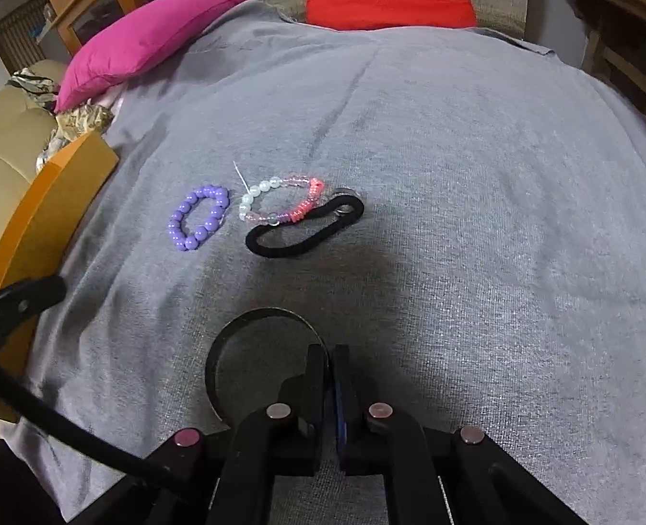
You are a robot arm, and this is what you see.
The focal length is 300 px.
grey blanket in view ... YES
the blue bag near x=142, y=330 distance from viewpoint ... Can't see any blue bag
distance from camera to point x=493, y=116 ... 0.20 meters
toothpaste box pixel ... Not in view
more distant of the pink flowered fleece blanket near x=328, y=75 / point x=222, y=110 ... Not found
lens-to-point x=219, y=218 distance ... 0.19 meters
